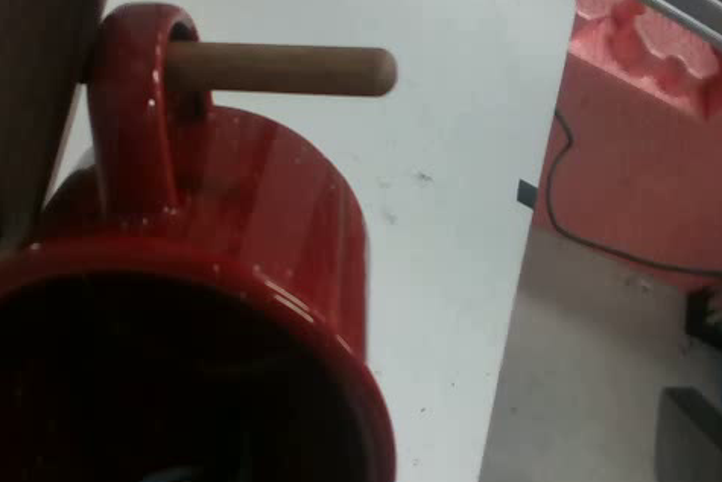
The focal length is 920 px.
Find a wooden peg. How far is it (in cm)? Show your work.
Location: (297, 69)
Edge pixels: (168, 66), (397, 73)
Apparent size = sqrt((397 - 168)^2 + (73 - 66)^2) = 229 px
True size: about 4.3 cm
Depth = focal length * true size / apparent size = 920 * 4.3 / 229 = 17.3 cm
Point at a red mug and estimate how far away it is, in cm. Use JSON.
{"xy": [224, 268], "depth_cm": 15.8}
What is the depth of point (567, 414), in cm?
123.5
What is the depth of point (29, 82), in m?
0.180
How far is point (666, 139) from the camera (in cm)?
113.6
